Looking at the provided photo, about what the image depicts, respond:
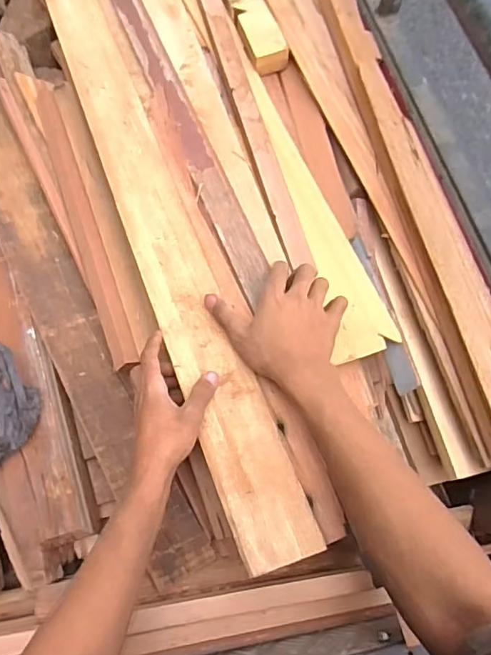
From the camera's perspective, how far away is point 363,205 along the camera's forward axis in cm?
69.6

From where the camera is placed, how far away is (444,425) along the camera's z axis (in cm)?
62.1

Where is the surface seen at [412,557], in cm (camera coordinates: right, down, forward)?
(12.5, 17.3, 38.4)

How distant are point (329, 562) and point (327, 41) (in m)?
0.72

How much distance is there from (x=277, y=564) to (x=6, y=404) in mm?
377

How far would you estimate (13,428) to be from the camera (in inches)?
23.32

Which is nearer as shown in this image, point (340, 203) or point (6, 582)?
point (6, 582)

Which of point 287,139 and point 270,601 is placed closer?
point 270,601

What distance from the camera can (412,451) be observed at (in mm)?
660

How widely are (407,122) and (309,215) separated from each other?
199 mm

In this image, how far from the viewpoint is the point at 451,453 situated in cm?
61.6

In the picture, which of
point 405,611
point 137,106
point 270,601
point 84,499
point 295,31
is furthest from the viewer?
point 295,31

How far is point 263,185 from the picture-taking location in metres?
0.66

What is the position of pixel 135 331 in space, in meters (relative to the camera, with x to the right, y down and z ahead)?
(-0.133, 0.006, 0.607)

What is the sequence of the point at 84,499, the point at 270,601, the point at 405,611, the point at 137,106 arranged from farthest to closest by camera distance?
the point at 137,106, the point at 84,499, the point at 270,601, the point at 405,611

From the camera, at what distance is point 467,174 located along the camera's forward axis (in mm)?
687

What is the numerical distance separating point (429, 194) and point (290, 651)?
556 mm

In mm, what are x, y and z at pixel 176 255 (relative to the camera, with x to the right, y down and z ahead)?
(-79, -80, 580)

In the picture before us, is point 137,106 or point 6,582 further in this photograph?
point 137,106

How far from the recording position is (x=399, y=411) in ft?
2.20

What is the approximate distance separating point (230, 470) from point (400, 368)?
0.24 metres

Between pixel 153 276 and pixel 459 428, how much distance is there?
390 millimetres

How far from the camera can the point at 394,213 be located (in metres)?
0.67
